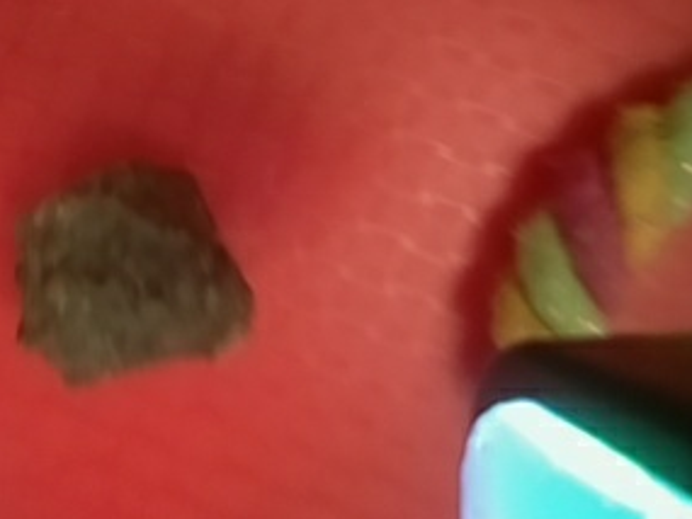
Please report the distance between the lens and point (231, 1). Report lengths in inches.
5.0 inches
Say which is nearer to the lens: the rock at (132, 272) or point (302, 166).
the rock at (132, 272)
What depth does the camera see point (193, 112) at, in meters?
0.131 meters
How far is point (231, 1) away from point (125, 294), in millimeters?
52 millimeters
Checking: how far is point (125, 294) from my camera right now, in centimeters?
11.0 centimeters
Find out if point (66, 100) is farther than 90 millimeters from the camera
yep
